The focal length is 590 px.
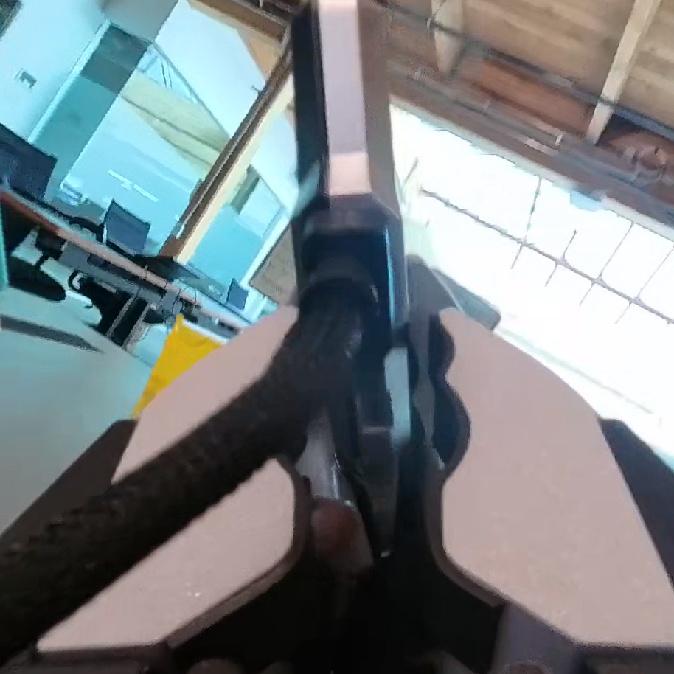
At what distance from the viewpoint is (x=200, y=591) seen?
0.222 feet

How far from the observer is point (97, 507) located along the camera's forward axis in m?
0.063

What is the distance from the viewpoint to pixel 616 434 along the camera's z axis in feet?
0.286

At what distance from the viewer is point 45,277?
3016mm

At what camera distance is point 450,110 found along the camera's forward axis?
15.299 feet

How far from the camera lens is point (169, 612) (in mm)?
66

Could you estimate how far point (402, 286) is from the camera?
10.9cm

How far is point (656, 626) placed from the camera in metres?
0.061
